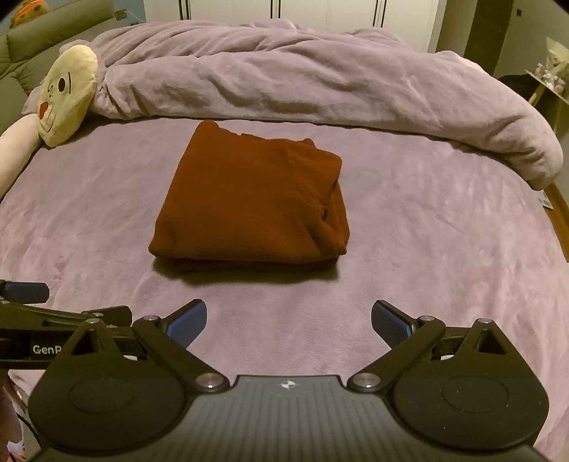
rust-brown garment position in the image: x=249, y=206
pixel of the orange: Orange not visible.
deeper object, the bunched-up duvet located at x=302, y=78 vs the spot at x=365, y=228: The bunched-up duvet located at x=302, y=78.
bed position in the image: x=427, y=249
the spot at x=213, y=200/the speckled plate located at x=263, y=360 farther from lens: Speckled plate not visible.
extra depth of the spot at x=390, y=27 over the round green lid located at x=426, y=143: Round green lid not found.
